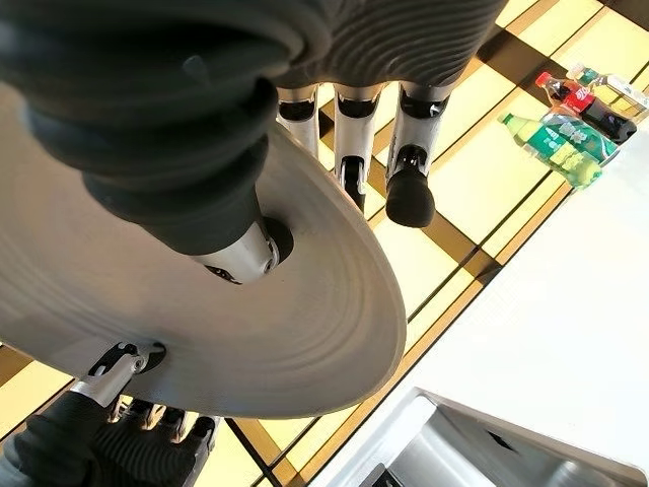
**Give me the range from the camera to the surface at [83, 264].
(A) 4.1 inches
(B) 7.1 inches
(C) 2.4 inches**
(B) 7.1 inches

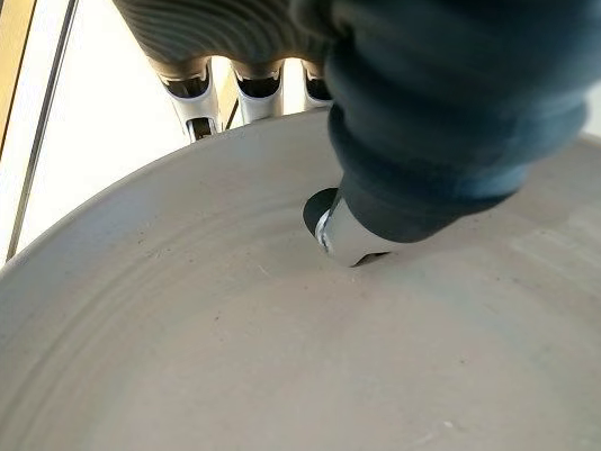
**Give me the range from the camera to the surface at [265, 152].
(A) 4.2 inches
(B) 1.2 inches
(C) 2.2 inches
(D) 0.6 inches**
(A) 4.2 inches

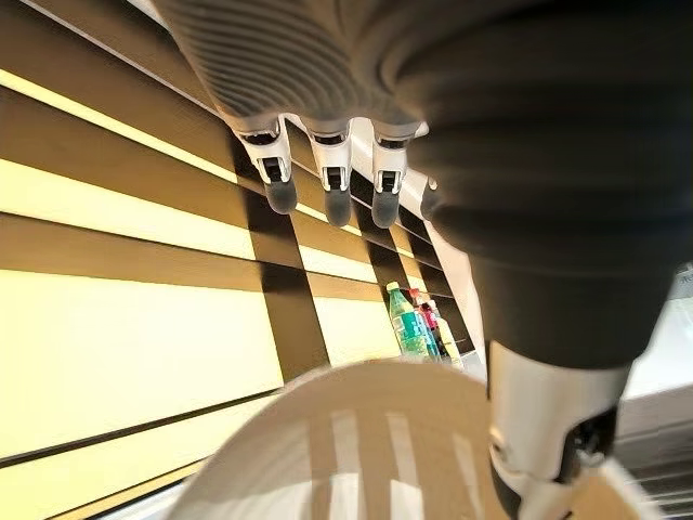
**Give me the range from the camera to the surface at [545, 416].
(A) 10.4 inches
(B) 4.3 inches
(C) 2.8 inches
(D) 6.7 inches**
(C) 2.8 inches

